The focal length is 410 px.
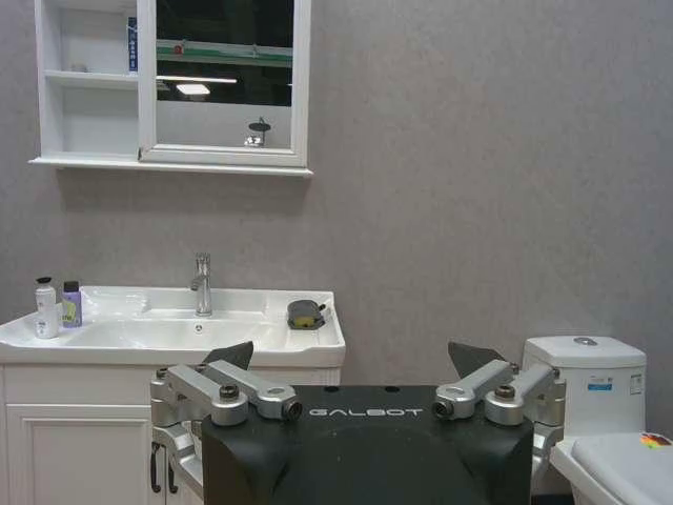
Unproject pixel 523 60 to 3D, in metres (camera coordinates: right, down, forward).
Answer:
(0.631, -0.640, 1.330)

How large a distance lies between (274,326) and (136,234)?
1.776ft

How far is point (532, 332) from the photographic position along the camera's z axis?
1440 millimetres

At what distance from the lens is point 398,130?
133.0 cm

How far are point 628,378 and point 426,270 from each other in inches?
28.13

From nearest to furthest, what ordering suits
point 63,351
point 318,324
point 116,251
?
point 63,351, point 318,324, point 116,251

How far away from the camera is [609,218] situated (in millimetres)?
1412

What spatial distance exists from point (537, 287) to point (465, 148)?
0.547 m

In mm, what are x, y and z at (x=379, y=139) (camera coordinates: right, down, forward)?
(157, -377, 1329)

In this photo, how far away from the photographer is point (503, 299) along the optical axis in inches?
55.93

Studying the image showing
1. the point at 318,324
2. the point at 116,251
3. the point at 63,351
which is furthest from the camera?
the point at 116,251

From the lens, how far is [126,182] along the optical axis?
128.4 centimetres

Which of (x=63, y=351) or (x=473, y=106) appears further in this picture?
(x=473, y=106)

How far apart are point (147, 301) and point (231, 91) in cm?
70.1

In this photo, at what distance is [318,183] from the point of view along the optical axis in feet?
4.366

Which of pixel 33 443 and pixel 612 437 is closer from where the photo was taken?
pixel 33 443

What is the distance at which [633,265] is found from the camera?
56.57 inches

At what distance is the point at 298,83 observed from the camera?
1.183 metres

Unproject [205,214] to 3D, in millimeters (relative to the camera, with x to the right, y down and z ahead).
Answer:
(-401, -133, 1314)

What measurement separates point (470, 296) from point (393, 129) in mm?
620

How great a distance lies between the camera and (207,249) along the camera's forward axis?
4.360 feet

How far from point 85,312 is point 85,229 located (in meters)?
0.265

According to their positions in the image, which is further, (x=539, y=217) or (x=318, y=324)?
(x=539, y=217)
